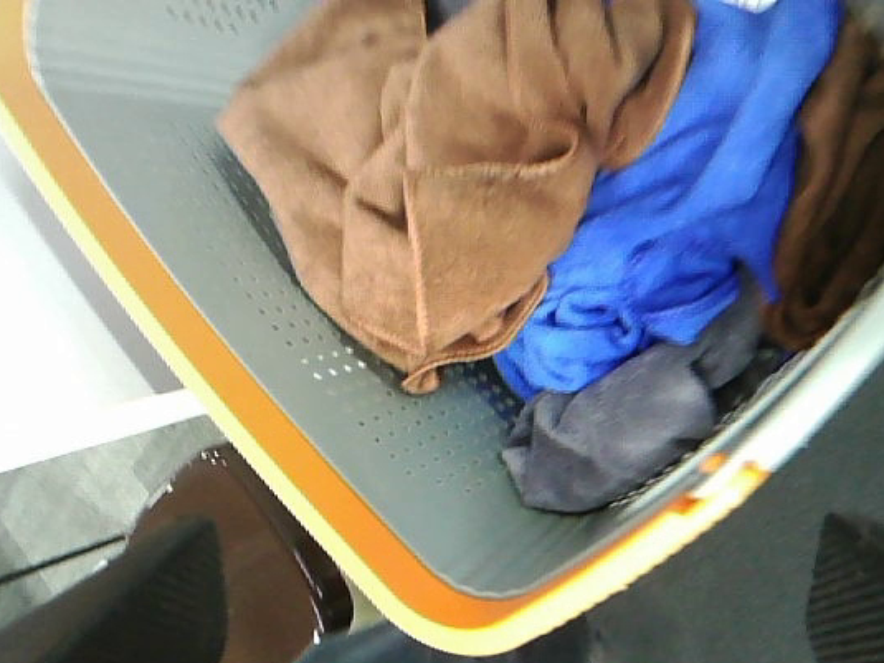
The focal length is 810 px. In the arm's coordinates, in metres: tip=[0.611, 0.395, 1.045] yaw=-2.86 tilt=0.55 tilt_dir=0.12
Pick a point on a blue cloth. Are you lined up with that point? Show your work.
Blue cloth: pixel (686, 217)
Spot straight below the gripper: (814, 314)
Offset right in the picture ≈ -0.047 m
Offset up in the picture ≈ 0.033 m
Picture right, in the arm's axes = (cos(yaw), sin(yaw)) = (cos(-2.86), sin(-2.86)) = (-0.961, -0.278)
Picture up, in the arm's axes = (-sin(yaw), cos(yaw)) = (0.278, -0.961)
Move = offset right × picture right + offset up × picture up = -0.047 × (-0.961, -0.278) + 0.033 × (0.278, -0.961) = (0.054, -0.019) m
Goal = tip + move = (0.611, 0.395) + (0.054, -0.019) = (0.665, 0.376) m
Distance to move = √(0.054² + (-0.019)²) = 0.057 m
Lined up (within 0.02 m)? 0.057 ≥ 0.02, so no
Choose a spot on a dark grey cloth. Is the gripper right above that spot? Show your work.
Dark grey cloth: pixel (620, 430)
Spot straight below the gripper: (814, 314)
Offset right in the picture ≈ -0.063 m
Offset up in the picture ≈ -0.052 m
Picture right, in the arm's axes = (cos(yaw), sin(yaw)) = (cos(-2.86), sin(-2.86)) = (-0.961, -0.278)
Picture up, in the arm's axes = (-sin(yaw), cos(yaw)) = (0.278, -0.961)
Move = offset right × picture right + offset up × picture up = -0.063 × (-0.961, -0.278) + (-0.052) × (0.278, -0.961) = (0.046, 0.067) m
Goal = tip + move = (0.611, 0.395) + (0.046, 0.067) = (0.657, 0.462) m
Distance to move = √(0.046² + 0.067²) = 0.081 m
Lined up (within 0.02 m)? 0.081 ≥ 0.02, so no
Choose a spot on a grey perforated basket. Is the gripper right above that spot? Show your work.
Grey perforated basket: pixel (324, 480)
Spot straight below the gripper: (814, 314)
Offset right in the picture ≈ -0.144 m
Offset up in the picture ≈ -0.061 m
Picture right, in the arm's axes = (cos(yaw), sin(yaw)) = (cos(-2.86), sin(-2.86)) = (-0.961, -0.278)
Picture up, in the arm's axes = (-sin(yaw), cos(yaw)) = (0.278, -0.961)
Move = offset right × picture right + offset up × picture up = -0.144 × (-0.961, -0.278) + (-0.061) × (0.278, -0.961) = (0.121, 0.099) m
Goal = tip + move = (0.611, 0.395) + (0.121, 0.099) = (0.732, 0.494) m
Distance to move = √(0.121² + 0.099²) = 0.156 m
Lined up (within 0.02 m)? 0.156 ≥ 0.02, so no
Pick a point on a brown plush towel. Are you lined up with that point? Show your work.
Brown plush towel: pixel (440, 184)
Spot straight below the gripper: (814, 314)
Offset right in the picture ≈ -0.131 m
Offset up in the picture ≈ 0.043 m
Picture right, in the arm's axes = (cos(yaw), sin(yaw)) = (cos(-2.86), sin(-2.86)) = (-0.961, -0.278)
Picture up, in the arm's axes = (-sin(yaw), cos(yaw)) = (0.278, -0.961)
Move = offset right × picture right + offset up × picture up = -0.131 × (-0.961, -0.278) + 0.043 × (0.278, -0.961) = (0.138, -0.005) m
Goal = tip + move = (0.611, 0.395) + (0.138, -0.005) = (0.749, 0.390) m
Distance to move = √(0.138² + (-0.005)²) = 0.138 m
Lined up (within 0.02 m)? 0.138 ≥ 0.02, so no
